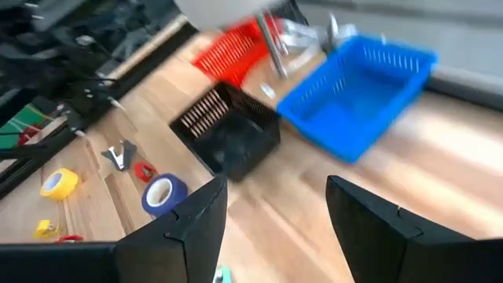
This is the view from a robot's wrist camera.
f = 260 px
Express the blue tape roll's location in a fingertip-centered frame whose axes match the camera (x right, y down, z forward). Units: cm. (-14.2, 5.6, 25.7)
